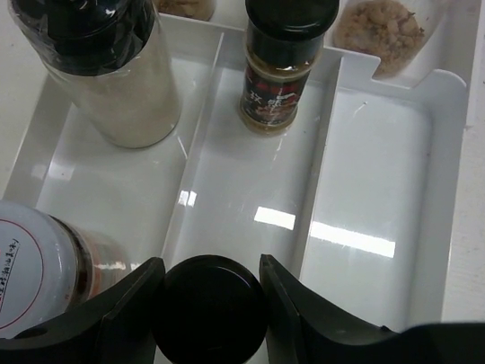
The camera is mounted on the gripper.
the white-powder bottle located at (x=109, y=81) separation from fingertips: 101 millimetres
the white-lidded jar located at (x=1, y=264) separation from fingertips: 84 millimetres
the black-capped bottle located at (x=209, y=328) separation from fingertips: 33 millimetres
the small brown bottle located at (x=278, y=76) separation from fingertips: 103 millimetres
